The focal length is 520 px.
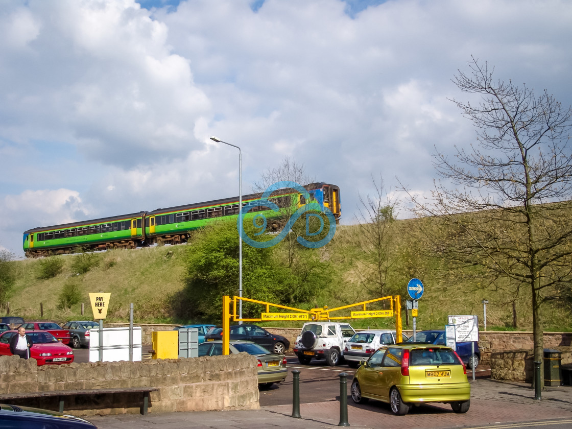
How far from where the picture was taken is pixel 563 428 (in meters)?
9.21

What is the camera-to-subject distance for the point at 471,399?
41.2 ft

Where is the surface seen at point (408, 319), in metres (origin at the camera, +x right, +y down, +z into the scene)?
(6.47, 5.58, 27.58)

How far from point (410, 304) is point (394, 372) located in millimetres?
3671

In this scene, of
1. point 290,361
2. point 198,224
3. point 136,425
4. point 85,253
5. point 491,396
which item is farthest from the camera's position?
point 85,253

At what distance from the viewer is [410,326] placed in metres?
26.9

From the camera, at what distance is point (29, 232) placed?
6091 centimetres

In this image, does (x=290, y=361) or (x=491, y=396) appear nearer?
(x=491, y=396)

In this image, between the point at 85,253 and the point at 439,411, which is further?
the point at 85,253

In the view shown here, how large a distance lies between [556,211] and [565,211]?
0.61 m

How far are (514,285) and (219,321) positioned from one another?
18.7m

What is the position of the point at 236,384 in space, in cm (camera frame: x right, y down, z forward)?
(-106, 361, 1107)

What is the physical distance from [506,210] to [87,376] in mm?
11844

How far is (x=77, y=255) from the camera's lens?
52.6 m

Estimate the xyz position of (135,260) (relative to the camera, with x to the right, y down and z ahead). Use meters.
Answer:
(-14.32, 4.34, 49.44)

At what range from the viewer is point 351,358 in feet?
62.4

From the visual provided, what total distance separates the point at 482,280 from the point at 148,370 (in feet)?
34.7

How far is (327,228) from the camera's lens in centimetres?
3891

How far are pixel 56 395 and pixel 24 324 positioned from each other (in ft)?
69.6

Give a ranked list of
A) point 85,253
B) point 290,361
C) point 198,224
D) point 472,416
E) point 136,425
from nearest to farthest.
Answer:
point 136,425 → point 472,416 → point 290,361 → point 198,224 → point 85,253

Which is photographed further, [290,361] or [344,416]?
[290,361]

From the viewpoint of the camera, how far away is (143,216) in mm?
49938

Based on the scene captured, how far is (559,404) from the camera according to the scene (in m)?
11.9
